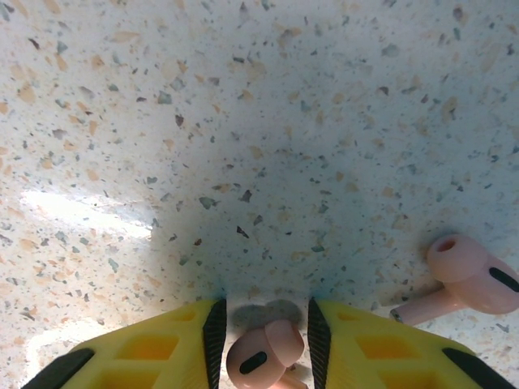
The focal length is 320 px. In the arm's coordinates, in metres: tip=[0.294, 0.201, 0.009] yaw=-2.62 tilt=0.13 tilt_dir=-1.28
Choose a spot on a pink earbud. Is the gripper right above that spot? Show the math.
Pink earbud: pixel (480, 283)
Spot straight below the gripper: (265, 315)
Error right in the image ≈ 0.051 m
Error up in the image ≈ 0.019 m
Image right, in the arm's axes = (cos(yaw), sin(yaw)) = (cos(-2.62), sin(-2.62)) = (-0.867, -0.498)
Image up, in the arm's axes = (-sin(yaw), cos(yaw)) = (0.498, -0.867)
Move = error right × image right + error up × image up = 0.051 × (-0.867, -0.498) + 0.019 × (0.498, -0.867) = (-0.035, -0.042) m
Goal = tip + move = (0.294, 0.201) + (-0.035, -0.042) = (0.259, 0.159) m
Length of the move = √((-0.035)² + (-0.042)²) = 0.055 m
Lined up (within 0.02 m)? 0.055 ≥ 0.02, so no
